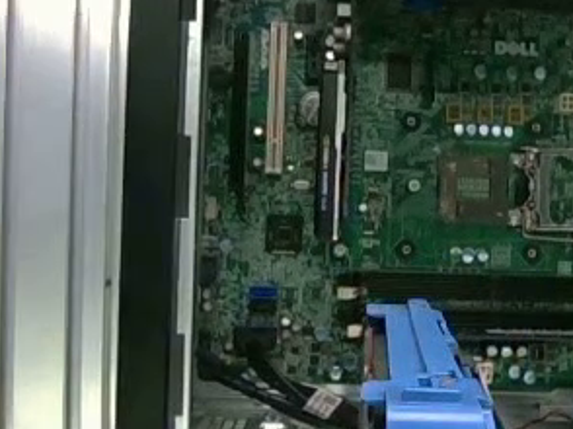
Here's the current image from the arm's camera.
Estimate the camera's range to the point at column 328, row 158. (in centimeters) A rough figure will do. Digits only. 44
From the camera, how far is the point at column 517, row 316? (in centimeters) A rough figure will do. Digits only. 44
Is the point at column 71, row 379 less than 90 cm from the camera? yes
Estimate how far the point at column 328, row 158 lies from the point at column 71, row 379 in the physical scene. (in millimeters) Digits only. 203
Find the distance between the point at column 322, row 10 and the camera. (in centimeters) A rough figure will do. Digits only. 45
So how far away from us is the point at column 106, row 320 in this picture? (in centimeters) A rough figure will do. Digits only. 48
